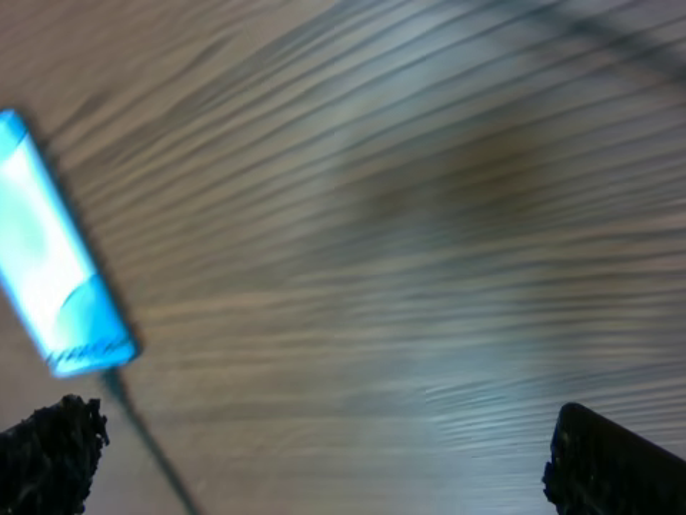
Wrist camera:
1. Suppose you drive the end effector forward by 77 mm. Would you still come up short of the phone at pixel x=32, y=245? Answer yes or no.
yes
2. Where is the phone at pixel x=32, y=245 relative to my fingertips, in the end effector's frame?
left 178 mm; down 37 mm; forward 177 mm
